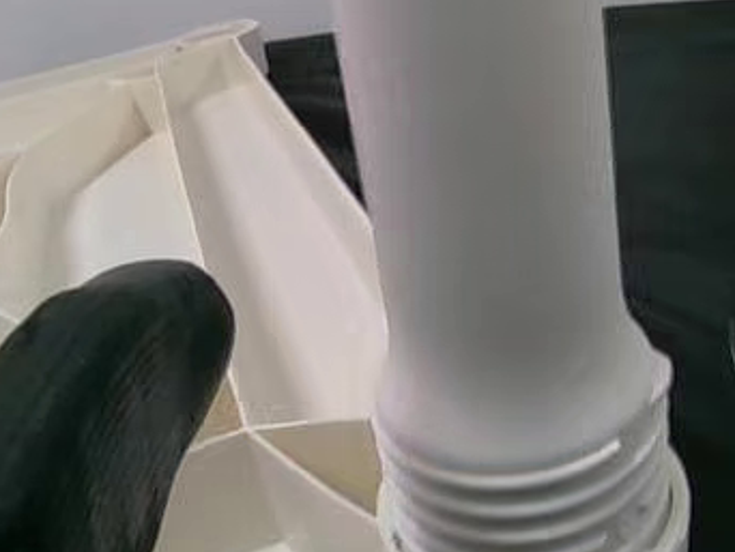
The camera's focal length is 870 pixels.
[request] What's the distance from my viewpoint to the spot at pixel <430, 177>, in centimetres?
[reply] Roughly 11.2 centimetres from the viewpoint.
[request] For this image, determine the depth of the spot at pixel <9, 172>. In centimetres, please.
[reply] 36.2 centimetres.
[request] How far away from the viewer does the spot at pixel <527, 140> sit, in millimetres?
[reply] 106 millimetres from the camera.
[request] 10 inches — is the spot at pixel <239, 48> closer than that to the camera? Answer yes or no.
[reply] No.
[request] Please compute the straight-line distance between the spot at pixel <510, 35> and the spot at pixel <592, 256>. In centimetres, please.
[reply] About 3.3 centimetres.
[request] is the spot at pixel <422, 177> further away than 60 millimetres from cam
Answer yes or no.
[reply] Yes.
